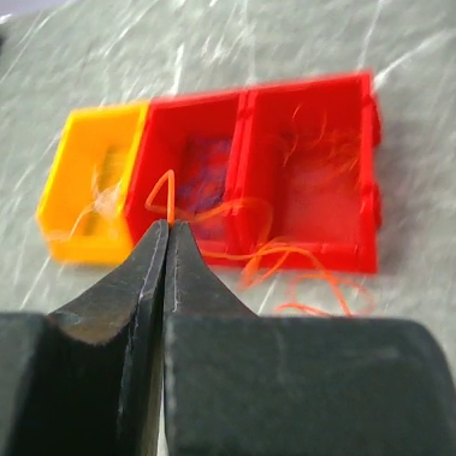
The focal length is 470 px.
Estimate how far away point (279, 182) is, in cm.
50.5
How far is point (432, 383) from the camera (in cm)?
3.0
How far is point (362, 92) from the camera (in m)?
0.43
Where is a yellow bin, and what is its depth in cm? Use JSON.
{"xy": [80, 214], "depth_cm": 58.9}
